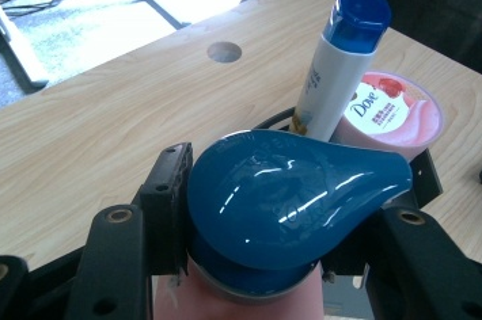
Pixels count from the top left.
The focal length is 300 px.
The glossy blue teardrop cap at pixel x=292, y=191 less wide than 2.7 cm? no
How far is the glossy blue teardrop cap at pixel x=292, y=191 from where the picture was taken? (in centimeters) I'd estimate 7 cm.
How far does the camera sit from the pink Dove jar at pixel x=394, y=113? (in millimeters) That's 263 mm.
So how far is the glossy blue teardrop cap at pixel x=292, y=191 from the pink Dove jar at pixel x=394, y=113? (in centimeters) My estimate is 24 cm.
